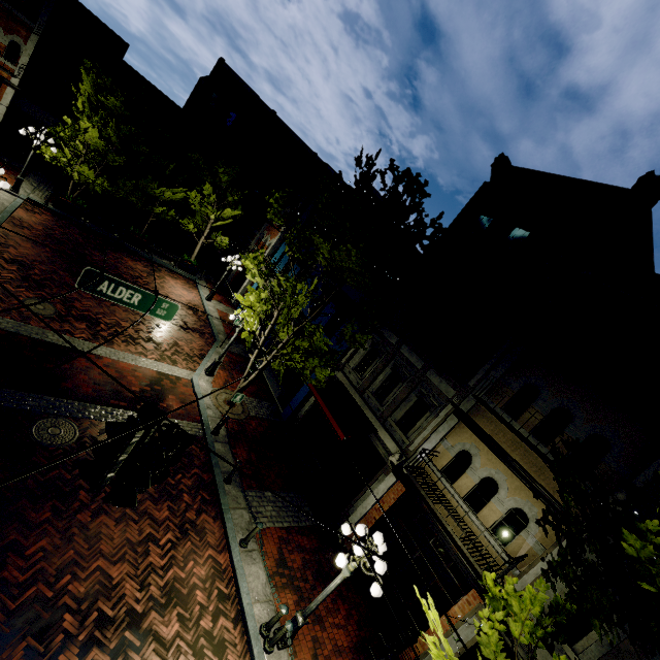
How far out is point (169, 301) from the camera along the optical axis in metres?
6.77

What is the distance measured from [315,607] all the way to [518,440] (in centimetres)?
682

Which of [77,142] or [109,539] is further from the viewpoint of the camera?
[77,142]

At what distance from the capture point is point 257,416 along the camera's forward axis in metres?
14.6

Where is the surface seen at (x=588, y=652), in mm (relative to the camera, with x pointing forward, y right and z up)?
(7074, 5538, -6908)

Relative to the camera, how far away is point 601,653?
695cm

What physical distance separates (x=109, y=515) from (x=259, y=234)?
21.7m

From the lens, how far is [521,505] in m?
8.89

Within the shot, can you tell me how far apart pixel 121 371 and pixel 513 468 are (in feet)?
42.5

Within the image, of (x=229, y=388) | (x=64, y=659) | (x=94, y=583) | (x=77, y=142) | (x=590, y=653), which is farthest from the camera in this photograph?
(x=77, y=142)

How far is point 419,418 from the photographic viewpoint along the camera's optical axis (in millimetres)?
11719

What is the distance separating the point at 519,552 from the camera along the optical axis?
8.59 m

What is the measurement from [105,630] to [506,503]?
9.52 m

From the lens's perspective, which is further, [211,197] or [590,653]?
[211,197]

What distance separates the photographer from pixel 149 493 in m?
8.66

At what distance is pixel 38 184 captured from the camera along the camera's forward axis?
65.5 ft

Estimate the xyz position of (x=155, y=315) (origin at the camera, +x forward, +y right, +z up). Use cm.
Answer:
(679, -360, 31)

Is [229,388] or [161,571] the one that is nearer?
[161,571]

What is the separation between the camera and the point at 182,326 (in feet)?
56.4

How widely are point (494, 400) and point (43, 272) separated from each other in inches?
696

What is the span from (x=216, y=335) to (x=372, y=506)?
12078mm

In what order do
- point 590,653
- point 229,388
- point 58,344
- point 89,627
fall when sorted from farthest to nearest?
point 229,388
point 58,344
point 590,653
point 89,627

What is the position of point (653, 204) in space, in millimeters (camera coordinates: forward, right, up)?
(9453, 9261, 3589)
